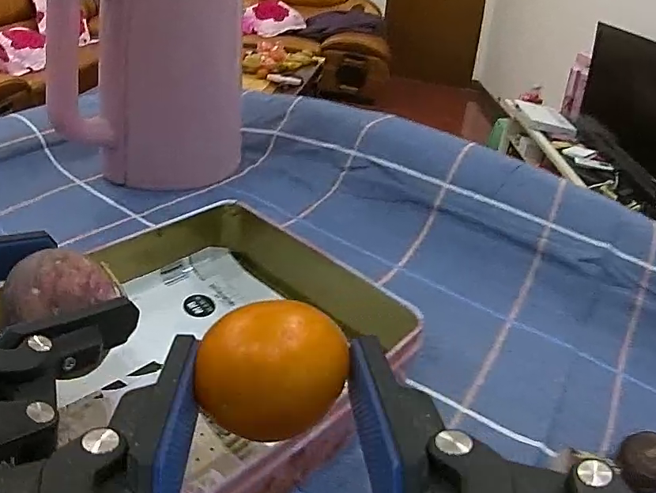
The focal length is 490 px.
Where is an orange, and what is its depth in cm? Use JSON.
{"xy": [273, 362], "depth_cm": 10.2}
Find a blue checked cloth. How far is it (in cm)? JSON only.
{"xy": [575, 323], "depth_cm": 28.4}
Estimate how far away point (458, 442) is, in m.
0.071
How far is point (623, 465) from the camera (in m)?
0.178
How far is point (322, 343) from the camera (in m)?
0.107
